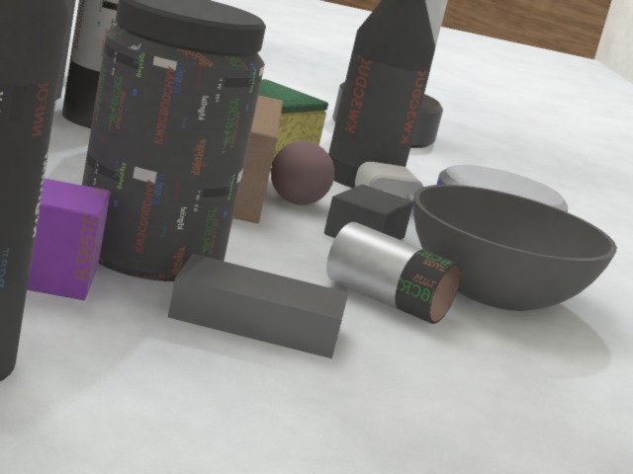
Input: From where the camera sits, does the surface at (26, 85) lie nearer than the bowl at pixel (516, 228)? True or false?
Output: true
Input: Looking at this photo, what's the depth of the jar at pixel (172, 130)? I need it in m.
Output: 0.528 meters
Input: Find the real distance, not the image one, between the jar at pixel (172, 130) and the block at pixel (369, 211). I need it in m.
Output: 0.171 meters
Input: Depth estimate for the block at pixel (369, 211), please. I need it in m.
Output: 0.665 meters
Input: Determine whether the battery at pixel (394, 272) is positioned farther from the camera than the surface at (321, 101). True or false?
Output: false
